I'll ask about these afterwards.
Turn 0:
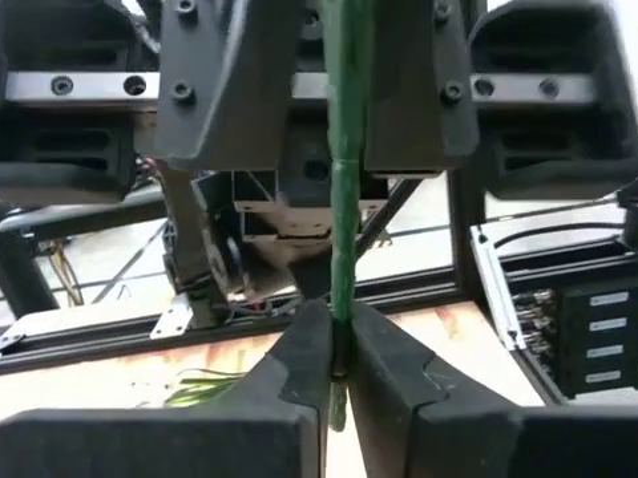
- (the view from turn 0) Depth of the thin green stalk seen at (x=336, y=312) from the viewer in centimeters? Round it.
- 10 cm
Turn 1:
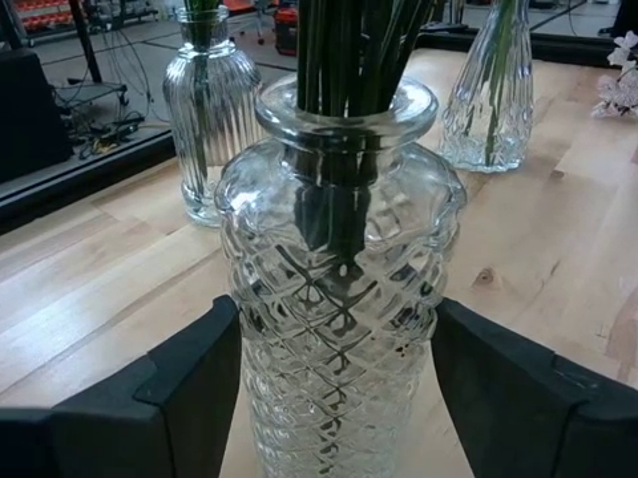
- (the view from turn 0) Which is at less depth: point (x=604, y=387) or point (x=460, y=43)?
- Point (x=460, y=43)
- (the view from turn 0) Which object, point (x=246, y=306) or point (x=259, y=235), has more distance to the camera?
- Point (x=246, y=306)
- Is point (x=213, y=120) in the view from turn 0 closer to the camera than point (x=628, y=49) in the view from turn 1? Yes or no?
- Yes
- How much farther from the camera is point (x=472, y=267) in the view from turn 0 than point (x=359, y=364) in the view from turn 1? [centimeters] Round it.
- 46 cm
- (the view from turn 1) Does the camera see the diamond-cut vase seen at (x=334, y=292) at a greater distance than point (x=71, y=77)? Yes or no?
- No
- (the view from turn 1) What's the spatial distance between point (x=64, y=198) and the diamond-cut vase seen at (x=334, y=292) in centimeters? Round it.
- 30 cm
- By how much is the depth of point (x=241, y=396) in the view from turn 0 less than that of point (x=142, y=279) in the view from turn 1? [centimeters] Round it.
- 19 cm
